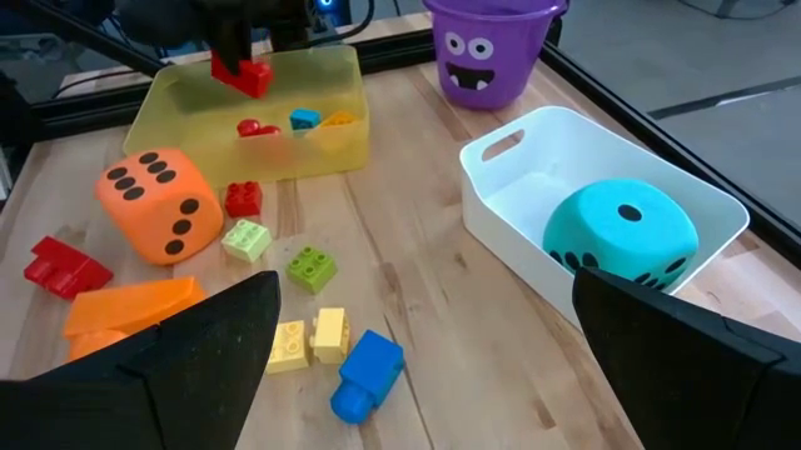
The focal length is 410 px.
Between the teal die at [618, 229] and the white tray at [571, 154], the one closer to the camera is the teal die.
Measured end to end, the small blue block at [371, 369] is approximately 5.9 cm.
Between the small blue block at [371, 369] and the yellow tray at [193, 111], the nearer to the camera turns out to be the small blue block.
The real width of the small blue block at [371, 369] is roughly 3.6 cm.
